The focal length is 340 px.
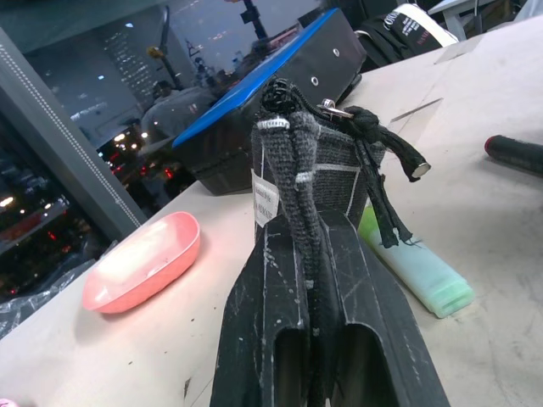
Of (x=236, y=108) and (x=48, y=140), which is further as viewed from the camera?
(x=48, y=140)

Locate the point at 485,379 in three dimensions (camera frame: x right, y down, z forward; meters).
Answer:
(0.094, 0.076, 0.145)

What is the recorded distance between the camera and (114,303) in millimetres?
336

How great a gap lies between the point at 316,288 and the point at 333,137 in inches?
2.31

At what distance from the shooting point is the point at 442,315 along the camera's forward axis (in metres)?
0.178

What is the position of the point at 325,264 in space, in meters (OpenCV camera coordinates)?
(0.011, 0.012, 0.067)

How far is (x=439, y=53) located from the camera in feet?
2.063

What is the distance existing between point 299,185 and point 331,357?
34 mm

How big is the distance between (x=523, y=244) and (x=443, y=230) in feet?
0.158

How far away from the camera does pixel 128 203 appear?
0.795m

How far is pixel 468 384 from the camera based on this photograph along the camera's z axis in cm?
14.7

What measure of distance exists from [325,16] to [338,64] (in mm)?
109

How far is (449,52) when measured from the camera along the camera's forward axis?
1.890 ft

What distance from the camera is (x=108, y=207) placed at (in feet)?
2.604

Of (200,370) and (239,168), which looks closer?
(200,370)

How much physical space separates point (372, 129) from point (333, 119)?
0.014 metres

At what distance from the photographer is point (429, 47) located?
0.729 meters

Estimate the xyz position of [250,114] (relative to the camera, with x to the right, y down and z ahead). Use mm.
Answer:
(-24, -111, 405)

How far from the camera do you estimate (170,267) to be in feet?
1.142

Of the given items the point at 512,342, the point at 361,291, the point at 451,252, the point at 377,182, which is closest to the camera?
the point at 361,291

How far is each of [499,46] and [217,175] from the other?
443 mm

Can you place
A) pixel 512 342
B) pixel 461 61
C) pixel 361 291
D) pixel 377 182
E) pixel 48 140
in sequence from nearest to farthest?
pixel 361 291
pixel 377 182
pixel 512 342
pixel 461 61
pixel 48 140

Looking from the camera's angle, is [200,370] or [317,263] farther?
[200,370]
